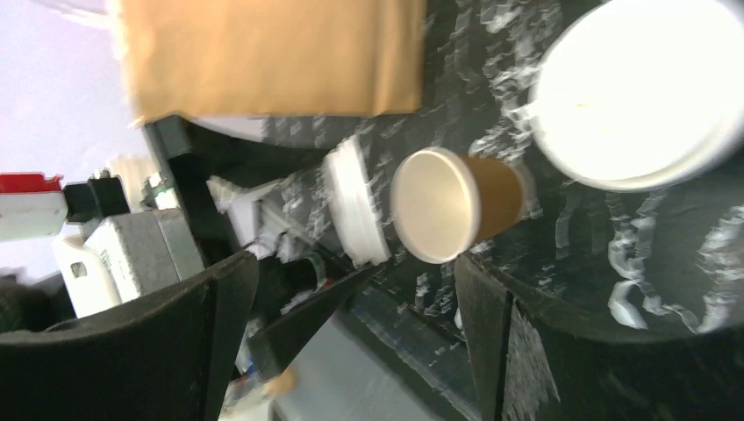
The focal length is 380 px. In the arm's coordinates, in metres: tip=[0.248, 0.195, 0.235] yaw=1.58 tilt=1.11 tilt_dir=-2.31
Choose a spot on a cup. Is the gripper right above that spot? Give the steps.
Cup: at (455, 193)
Going straight down, the gripper lands at: (613, 200)
Error right in the image ~ -0.063 m
Error up in the image ~ 0.006 m
Image right, in the arm's axes = (cos(yaw), sin(yaw)) = (cos(1.58), sin(1.58)) = (-0.009, 1.000)
Image up, in the arm's axes = (-sin(yaw), cos(yaw)) = (-1.000, -0.009)
Move = error right * image right + error up * image up = -0.063 * (-0.009, 1.000) + 0.006 * (-1.000, -0.009) = (-0.005, -0.063) m
Target = tip + move = (0.248, 0.195) + (-0.005, -0.063) = (0.243, 0.132) m
Distance to move = sqrt((-0.005)**2 + (-0.063)**2) = 0.063 m
Lined up (within 0.02 m)? 0.063 >= 0.02, so no
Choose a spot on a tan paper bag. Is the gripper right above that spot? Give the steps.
Tan paper bag: at (225, 57)
Going straight down, the gripper lands at: (613, 200)
Error right in the image ~ -0.199 m
Error up in the image ~ 0.104 m
Image right, in the arm's axes = (cos(yaw), sin(yaw)) = (cos(1.58), sin(1.58)) = (-0.009, 1.000)
Image up, in the arm's axes = (-sin(yaw), cos(yaw)) = (-1.000, -0.009)
Move = error right * image right + error up * image up = -0.199 * (-0.009, 1.000) + 0.104 * (-1.000, -0.009) = (-0.102, -0.200) m
Target = tip + move = (0.248, 0.195) + (-0.102, -0.200) = (0.146, -0.005) m
Distance to move = sqrt((-0.102)**2 + (-0.200)**2) = 0.225 m
Lined up (within 0.02 m)? 0.225 >= 0.02, so no
